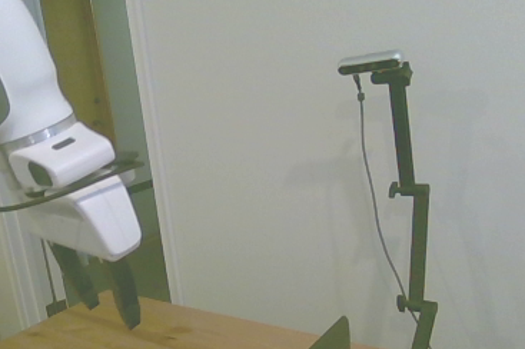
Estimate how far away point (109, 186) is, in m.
0.497
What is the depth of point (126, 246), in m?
0.510
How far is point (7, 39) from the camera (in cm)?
47.6
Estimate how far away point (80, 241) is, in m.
0.545
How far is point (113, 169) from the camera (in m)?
0.506
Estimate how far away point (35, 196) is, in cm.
54.3
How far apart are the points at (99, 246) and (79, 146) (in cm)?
9.3
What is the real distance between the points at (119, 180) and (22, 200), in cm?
16.9
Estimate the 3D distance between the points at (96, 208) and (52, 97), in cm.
11.3
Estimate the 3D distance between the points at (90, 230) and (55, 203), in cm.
6.4
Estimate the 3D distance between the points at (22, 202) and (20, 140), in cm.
13.0
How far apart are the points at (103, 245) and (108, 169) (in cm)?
6.8
